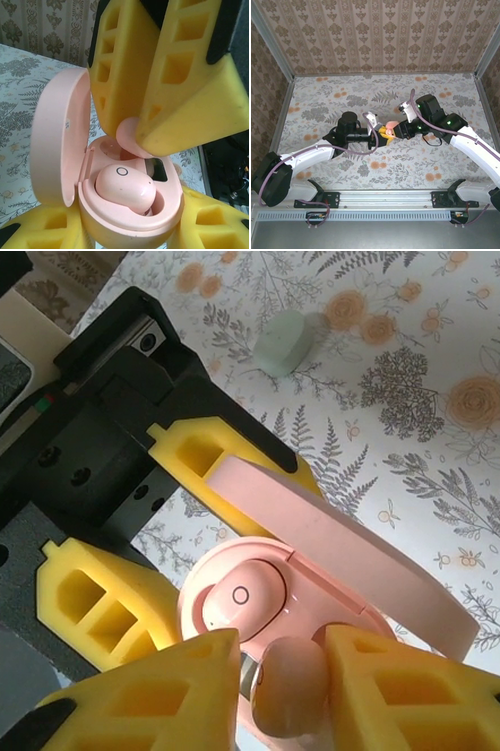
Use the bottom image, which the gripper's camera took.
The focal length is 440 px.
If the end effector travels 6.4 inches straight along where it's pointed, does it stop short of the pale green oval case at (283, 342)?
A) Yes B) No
A) Yes
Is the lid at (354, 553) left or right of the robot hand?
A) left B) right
B) right
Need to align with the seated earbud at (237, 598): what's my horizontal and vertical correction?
0.4 inches left and 0.2 inches up.
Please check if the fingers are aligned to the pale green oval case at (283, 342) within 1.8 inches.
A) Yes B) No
A) Yes
